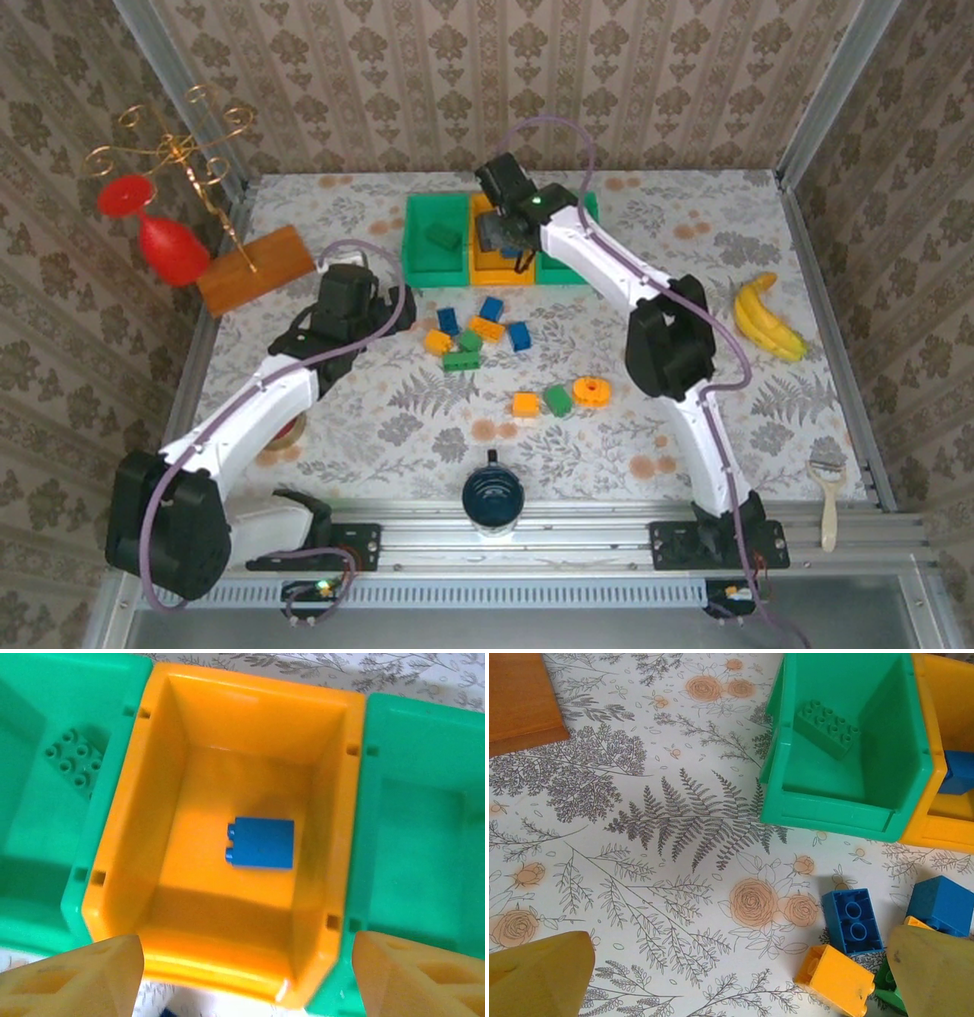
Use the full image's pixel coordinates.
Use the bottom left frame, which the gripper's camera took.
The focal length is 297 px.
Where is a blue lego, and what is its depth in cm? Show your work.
Pixel: (261, 843)
Edges: (231, 842), (293, 845)
Size in the image = sqrt((293 - 231)^2 + (845 - 842)^2) = 62 px
Physical size ≈ 4.0 cm
Depth = focal length * physical size / size in the image = 297 * 4.0 / 62 = 19.2 cm
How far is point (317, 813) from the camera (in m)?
0.188
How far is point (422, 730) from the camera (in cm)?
16.8
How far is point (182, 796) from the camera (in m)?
0.225
